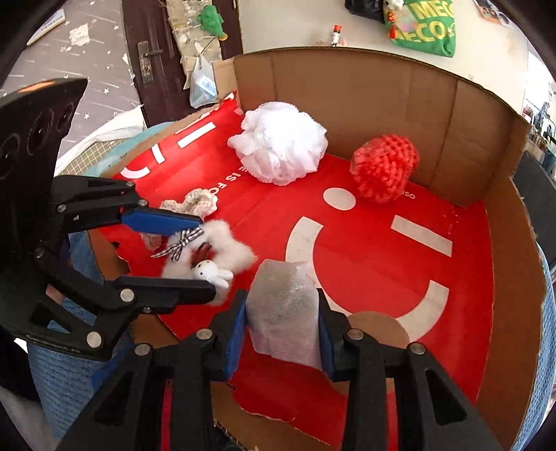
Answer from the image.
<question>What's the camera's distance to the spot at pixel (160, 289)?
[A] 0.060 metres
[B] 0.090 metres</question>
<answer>[B] 0.090 metres</answer>
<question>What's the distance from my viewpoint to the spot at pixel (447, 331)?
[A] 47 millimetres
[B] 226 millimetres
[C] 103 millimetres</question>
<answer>[C] 103 millimetres</answer>
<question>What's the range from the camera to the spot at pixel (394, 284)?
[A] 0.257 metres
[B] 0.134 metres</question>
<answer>[B] 0.134 metres</answer>
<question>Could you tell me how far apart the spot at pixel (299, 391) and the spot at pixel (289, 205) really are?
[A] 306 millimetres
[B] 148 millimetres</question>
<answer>[B] 148 millimetres</answer>
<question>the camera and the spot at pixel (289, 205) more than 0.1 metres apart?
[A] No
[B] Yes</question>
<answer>[B] Yes</answer>
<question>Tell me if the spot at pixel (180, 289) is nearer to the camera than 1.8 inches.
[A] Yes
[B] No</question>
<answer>[B] No</answer>
